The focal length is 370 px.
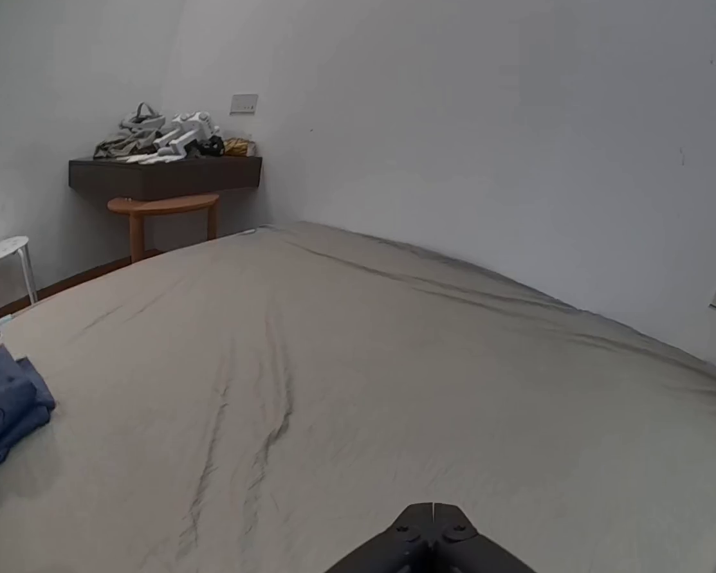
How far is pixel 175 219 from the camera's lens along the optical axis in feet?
6.372

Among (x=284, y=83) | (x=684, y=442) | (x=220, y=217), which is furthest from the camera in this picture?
(x=220, y=217)

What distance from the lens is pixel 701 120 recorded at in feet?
2.479

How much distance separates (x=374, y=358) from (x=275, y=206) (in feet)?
3.977

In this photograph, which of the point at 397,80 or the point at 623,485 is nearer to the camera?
the point at 623,485

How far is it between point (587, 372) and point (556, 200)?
0.640 metres

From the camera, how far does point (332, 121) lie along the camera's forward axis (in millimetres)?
1432

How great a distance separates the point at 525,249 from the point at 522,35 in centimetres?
77.8

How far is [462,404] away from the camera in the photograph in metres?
0.561

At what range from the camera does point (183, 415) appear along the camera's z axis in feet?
1.535

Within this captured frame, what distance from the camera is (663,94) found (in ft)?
2.652

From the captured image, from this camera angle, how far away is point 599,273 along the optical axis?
41.88 inches

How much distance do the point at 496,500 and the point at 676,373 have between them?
2.811 ft

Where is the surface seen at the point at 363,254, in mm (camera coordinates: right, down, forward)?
(18, -109, 1240)

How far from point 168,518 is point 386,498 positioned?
0.845ft

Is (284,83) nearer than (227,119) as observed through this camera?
Yes

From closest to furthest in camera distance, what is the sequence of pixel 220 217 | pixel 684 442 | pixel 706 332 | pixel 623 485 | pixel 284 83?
1. pixel 623 485
2. pixel 684 442
3. pixel 706 332
4. pixel 284 83
5. pixel 220 217

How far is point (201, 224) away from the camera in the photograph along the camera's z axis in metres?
1.830

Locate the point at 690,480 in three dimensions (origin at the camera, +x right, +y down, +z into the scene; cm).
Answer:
(57.8, 32.5, 38.5)

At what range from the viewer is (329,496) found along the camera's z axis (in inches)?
14.81

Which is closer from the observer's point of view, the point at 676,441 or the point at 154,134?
the point at 676,441

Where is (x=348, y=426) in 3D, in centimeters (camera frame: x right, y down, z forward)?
(-1.7, 19.5, 49.1)

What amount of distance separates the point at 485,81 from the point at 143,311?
1.216 meters
